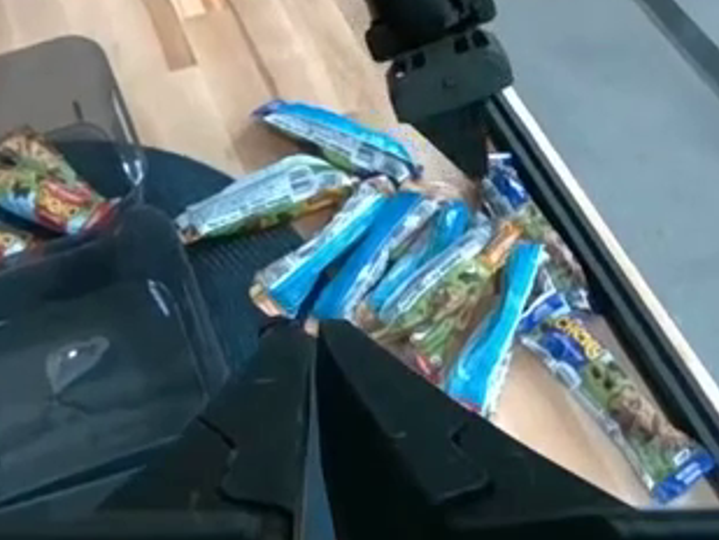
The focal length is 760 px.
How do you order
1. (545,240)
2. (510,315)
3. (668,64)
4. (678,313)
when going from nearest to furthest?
(510,315) < (545,240) < (678,313) < (668,64)

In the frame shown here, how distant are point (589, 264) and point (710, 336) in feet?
3.604

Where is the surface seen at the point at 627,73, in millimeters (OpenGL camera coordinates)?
(599, 448, -1794)

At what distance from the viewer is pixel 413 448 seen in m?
0.071

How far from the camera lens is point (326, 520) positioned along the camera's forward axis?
44.4 cm

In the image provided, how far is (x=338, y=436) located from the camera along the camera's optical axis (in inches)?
3.62

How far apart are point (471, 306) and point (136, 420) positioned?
216 mm

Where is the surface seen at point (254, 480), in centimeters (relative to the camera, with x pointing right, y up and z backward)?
(-0.9, -1.7, -6.3)

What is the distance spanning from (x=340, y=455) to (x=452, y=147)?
34.6 cm

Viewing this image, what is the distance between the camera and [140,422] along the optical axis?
450mm

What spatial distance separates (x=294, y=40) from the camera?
612 millimetres

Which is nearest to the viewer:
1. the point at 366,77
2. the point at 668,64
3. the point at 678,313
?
the point at 366,77

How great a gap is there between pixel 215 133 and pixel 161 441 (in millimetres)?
238

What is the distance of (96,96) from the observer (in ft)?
1.680

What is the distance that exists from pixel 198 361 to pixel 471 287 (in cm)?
17.4

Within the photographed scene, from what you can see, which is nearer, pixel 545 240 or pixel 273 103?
pixel 545 240

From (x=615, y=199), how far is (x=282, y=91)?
1.183 meters

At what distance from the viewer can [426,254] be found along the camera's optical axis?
506 millimetres

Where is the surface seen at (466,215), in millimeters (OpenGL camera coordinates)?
(70, 37, -527)

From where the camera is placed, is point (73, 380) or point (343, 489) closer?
point (343, 489)

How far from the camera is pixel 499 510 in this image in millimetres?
62

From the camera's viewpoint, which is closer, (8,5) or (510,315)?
(510,315)

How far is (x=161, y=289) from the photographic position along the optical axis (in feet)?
1.585
